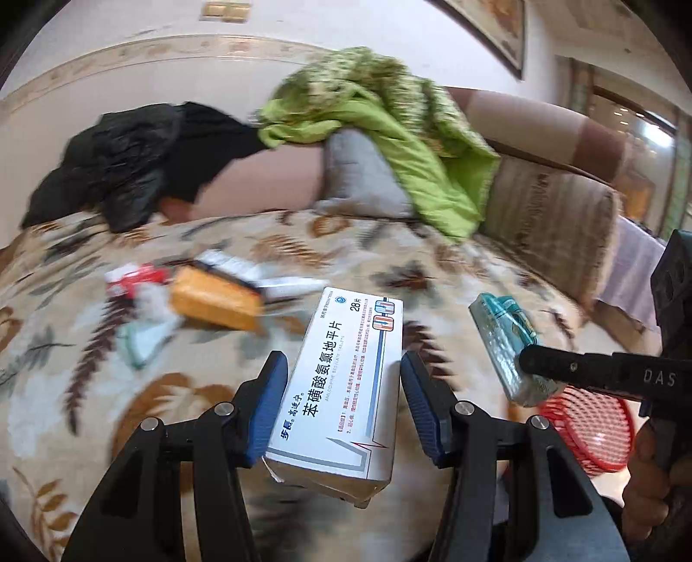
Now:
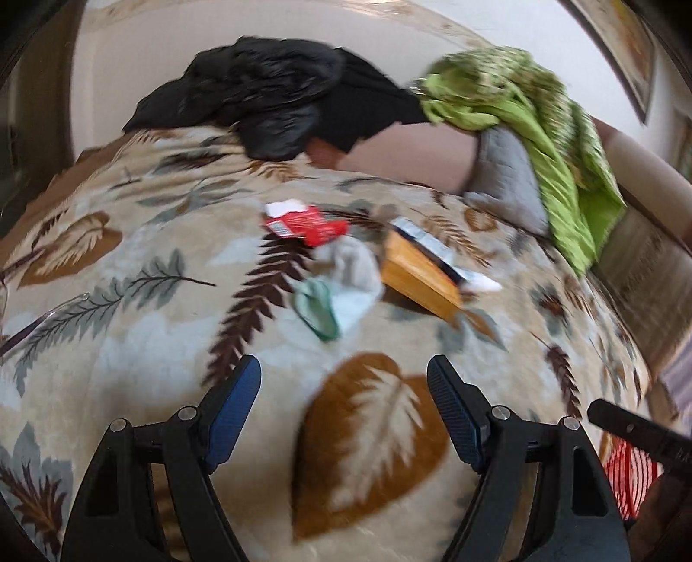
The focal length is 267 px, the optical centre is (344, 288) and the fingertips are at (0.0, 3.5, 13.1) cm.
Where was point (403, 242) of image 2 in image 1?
[196, 273]
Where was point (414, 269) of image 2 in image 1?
[201, 294]
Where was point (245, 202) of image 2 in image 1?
[98, 274]
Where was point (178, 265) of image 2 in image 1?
[49, 336]
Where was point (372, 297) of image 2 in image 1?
[166, 327]
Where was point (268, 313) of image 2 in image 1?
[103, 358]
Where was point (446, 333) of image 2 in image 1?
[247, 343]
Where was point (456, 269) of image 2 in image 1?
[262, 280]
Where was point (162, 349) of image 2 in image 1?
[42, 397]
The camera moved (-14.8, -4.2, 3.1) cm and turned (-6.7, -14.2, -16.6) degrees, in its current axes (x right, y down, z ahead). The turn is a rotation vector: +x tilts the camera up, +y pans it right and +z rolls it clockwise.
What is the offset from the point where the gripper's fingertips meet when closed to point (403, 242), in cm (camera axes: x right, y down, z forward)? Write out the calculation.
Same point in image 1: (196, 273)
Lens distortion: too large to triangulate
Depth by eye ≈ 26.7 cm
Right of the camera ≈ 6.1 cm
Down from the camera ≈ -4.7 cm
From the fingertips = (right, down, depth) - fingertips = (6.1, -4.7, 26.7) - (0.0, 3.5, 13.1) = (6.1, -8.2, 13.6) cm
Is that point where the fingertips would close? no
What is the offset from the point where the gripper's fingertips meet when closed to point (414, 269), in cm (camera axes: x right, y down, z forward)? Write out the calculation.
Same point in image 1: (201, 294)
Lens distortion: too large to triangulate
Depth by eye ≈ 25.2 cm
Right of the camera ≈ 6.8 cm
Down from the camera ≈ -1.8 cm
From the fingertips = (right, down, depth) - fingertips = (6.8, -1.8, 25.2) - (0.0, 3.5, 13.1) = (6.8, -5.3, 12.1) cm
Is that point where the fingertips would close? no
